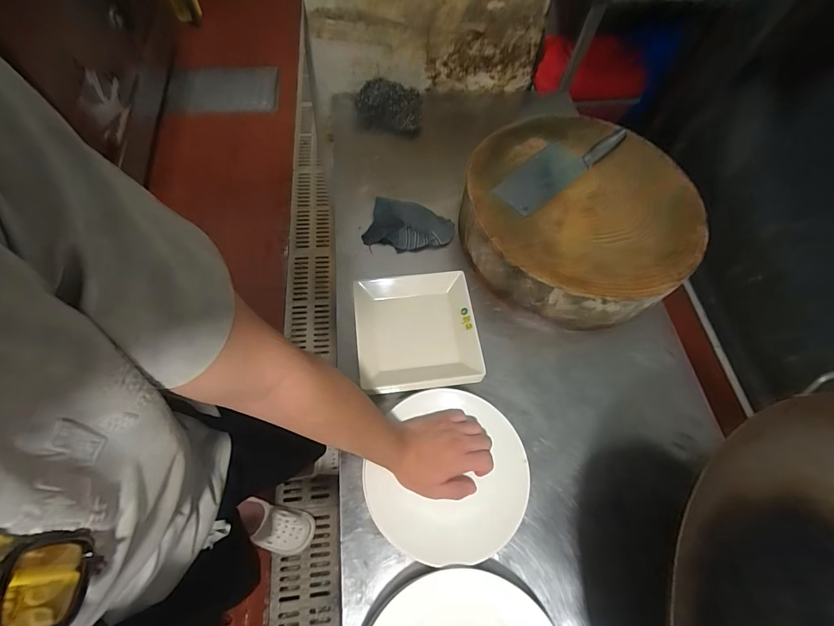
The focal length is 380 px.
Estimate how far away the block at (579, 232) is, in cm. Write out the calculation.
Edge pixels: (458, 221), (707, 221)
Actual span ≈ 46.2 cm
Apparent span = 707 - 458 = 249 px
Depth = focal length * actual span / apparent span = 380 * 46.2 / 249 = 70.5 cm
